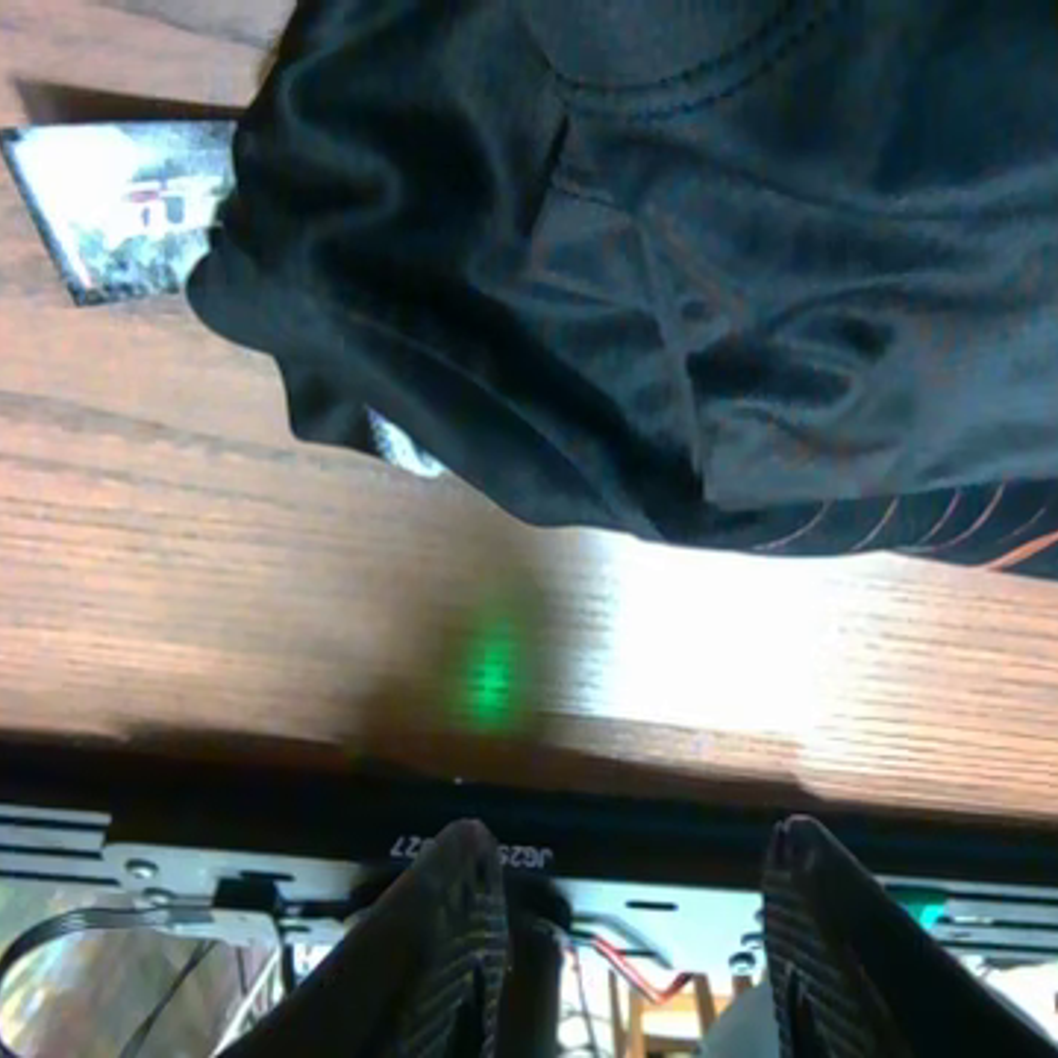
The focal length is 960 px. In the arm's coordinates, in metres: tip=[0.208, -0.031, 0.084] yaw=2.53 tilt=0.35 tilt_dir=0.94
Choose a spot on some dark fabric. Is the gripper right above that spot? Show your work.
Dark fabric: at (765, 265)
Where the gripper would land: (636, 331)
Gap right in the image ~ 0.020 m
Gap up in the image ~ 0.017 m
Image right, in the arm's axes = (cos(yaw), sin(yaw)) = (cos(2.53), sin(2.53)) = (-0.819, 0.574)
Image up, in the arm's axes = (-sin(yaw), cos(yaw)) = (-0.574, -0.819)
Move = gap right * image right + gap up * image up = 0.020 * (-0.819, 0.574) + 0.017 * (-0.574, -0.819) = (-0.026, -0.002) m
New position = tip + move = (0.208, -0.031) + (-0.026, -0.002) = (0.182, -0.033) m
Length of the move = sqrt((-0.026)**2 + (-0.002)**2) = 0.026 m
Lined up (within 0.02 m)? 0.026 >= 0.02, so no
